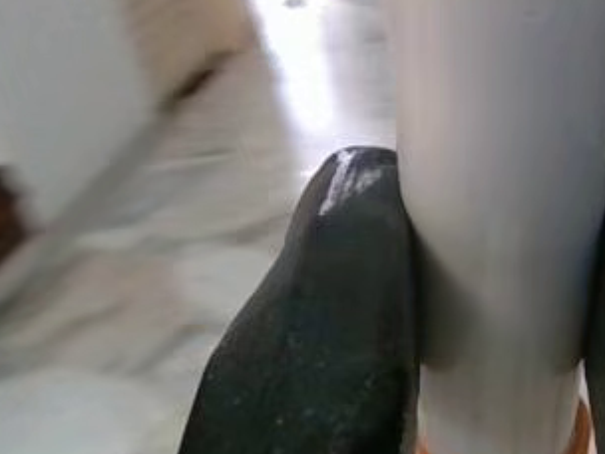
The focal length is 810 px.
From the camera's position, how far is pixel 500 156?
6.8 cm

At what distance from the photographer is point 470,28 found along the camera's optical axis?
0.201 feet

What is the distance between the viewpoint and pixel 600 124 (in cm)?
6.8

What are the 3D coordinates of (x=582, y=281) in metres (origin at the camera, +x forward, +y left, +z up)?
(0.080, -0.028, -0.006)

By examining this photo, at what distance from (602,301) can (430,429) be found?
3.0 cm

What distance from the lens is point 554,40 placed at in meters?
0.06

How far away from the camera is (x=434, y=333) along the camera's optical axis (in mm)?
86

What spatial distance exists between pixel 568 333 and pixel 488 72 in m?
0.03

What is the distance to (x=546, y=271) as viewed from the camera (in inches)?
3.02

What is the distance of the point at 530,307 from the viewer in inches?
3.15

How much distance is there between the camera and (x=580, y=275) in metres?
0.08

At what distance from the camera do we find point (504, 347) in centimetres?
8.4

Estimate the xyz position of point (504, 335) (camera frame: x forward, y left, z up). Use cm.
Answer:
(8.3, -2.1, -1.1)

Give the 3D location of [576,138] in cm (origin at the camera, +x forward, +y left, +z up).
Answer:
(6.7, -2.4, 0.8)
